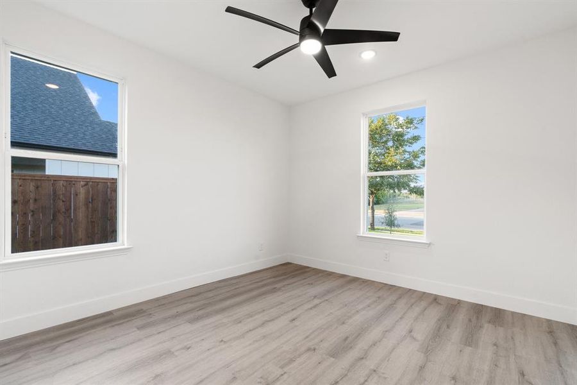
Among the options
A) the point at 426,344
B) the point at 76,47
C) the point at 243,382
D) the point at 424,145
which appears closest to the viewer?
the point at 243,382

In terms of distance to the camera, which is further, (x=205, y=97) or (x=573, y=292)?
(x=205, y=97)

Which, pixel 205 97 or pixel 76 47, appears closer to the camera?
pixel 76 47

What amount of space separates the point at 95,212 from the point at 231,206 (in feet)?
5.33

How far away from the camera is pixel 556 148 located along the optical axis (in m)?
2.68

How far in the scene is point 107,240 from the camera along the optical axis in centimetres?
287

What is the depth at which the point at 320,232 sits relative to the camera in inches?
176

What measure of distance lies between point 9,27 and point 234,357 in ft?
10.3

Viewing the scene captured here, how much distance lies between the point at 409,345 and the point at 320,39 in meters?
2.48

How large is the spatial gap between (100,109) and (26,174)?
34.7 inches

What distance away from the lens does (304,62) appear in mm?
3287

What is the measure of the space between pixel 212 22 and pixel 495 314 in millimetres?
3942

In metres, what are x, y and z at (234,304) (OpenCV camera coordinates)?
(-0.57, 1.20, 2.96)

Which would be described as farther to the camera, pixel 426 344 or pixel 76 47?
pixel 76 47

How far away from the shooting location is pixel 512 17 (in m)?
2.46

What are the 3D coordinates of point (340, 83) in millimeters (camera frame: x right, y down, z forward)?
(727, -1531, 3908)

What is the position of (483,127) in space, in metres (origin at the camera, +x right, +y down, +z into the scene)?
(2.14, -0.72, 3.05)

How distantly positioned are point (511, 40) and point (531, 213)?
5.78ft

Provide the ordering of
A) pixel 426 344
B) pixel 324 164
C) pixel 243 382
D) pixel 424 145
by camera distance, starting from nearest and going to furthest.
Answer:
pixel 243 382, pixel 426 344, pixel 424 145, pixel 324 164

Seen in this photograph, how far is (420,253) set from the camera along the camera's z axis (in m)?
3.46

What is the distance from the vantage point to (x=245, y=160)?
4.17 meters

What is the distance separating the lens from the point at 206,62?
3.36 meters

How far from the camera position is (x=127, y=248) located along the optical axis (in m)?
2.89
